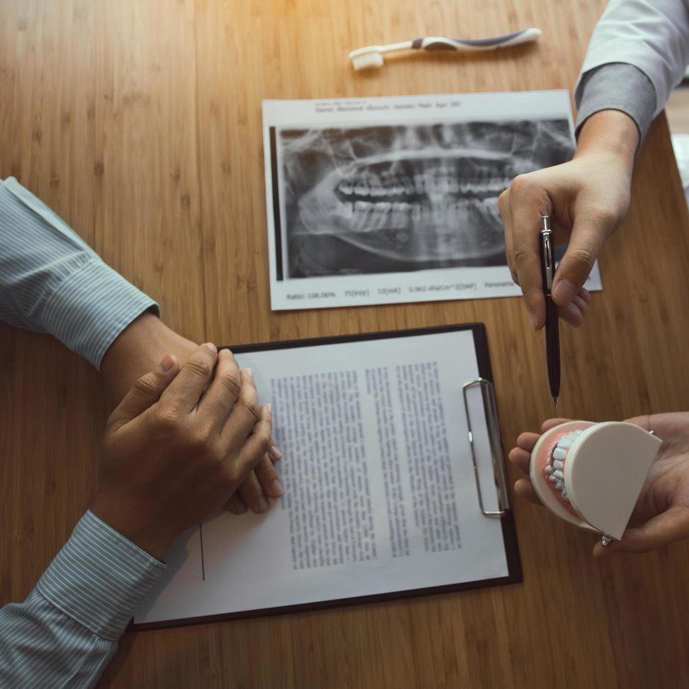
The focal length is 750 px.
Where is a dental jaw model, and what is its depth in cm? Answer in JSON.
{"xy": [593, 473], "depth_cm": 50.7}
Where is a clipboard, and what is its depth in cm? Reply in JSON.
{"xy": [481, 503], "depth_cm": 60.0}
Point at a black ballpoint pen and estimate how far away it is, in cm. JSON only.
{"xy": [550, 314], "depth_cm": 57.1}
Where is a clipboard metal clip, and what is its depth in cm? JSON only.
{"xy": [492, 446], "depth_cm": 61.5}
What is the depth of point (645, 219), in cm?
69.3
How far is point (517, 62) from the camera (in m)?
0.733
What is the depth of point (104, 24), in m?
0.695
